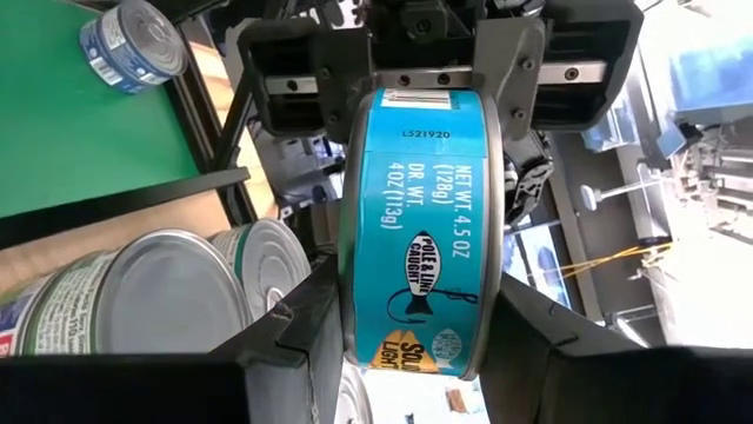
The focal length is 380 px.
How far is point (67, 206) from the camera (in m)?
0.158
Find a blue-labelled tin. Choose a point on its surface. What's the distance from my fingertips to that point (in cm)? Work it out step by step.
Where the fingertips would meet: pixel (412, 274), depth ≈ 10.9 cm
Blue-labelled tin: pixel (421, 224), depth ≈ 8.2 cm
Forward = object depth - fingertip depth = 8.2 - 10.9 = -2.7 cm
Right of the fingertips ≈ -0.1 cm
Down from the fingertips ≈ -1.5 cm
Straight-line distance = sqrt(forward^2 + right^2 + down^2) = sqrt((-2.7)^2 + (-0.1)^2 + (-1.5)^2) = 3.1 cm
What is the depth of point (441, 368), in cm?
9.1
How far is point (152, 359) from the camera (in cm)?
3.5
